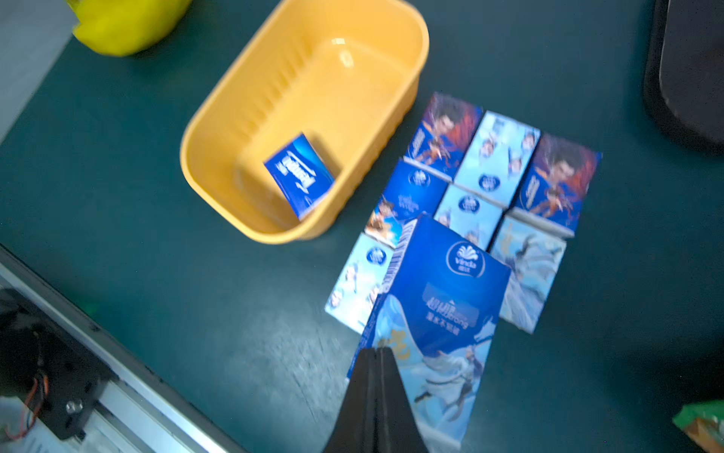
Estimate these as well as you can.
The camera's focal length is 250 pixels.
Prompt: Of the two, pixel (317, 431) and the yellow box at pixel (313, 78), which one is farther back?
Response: the yellow box at pixel (313, 78)

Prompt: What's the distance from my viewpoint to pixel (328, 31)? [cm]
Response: 31.3 centimetres

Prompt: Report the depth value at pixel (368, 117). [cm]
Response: 29.7 centimetres

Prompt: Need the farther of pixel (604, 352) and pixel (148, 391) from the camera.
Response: pixel (148, 391)

